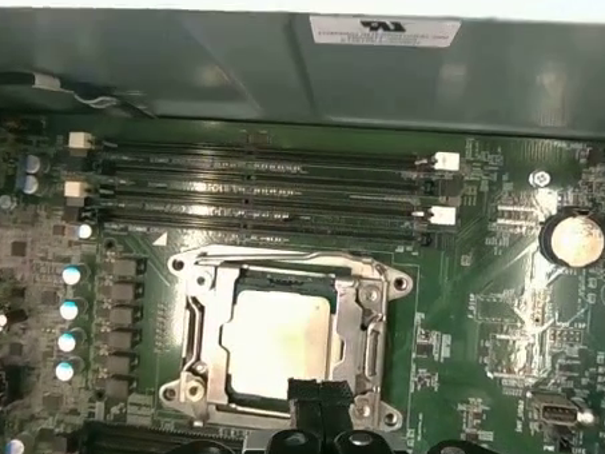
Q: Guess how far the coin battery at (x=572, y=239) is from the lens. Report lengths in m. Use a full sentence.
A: The distance between the lens and the coin battery at (x=572, y=239) is 0.21 m.
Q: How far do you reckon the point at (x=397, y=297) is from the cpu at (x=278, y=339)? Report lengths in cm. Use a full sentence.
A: The distance from the point at (x=397, y=297) to the cpu at (x=278, y=339) is 5 cm.
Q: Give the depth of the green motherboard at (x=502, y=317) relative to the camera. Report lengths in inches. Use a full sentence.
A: The range from the camera to the green motherboard at (x=502, y=317) is 9 in.
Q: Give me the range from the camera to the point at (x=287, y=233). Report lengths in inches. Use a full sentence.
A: The point at (x=287, y=233) has a depth from the camera of 9 in.
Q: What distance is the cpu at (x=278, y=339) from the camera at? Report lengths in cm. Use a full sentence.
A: Along the camera's viewing axis, the cpu at (x=278, y=339) is 22 cm out.
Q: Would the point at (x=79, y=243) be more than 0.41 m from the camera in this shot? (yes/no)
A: no
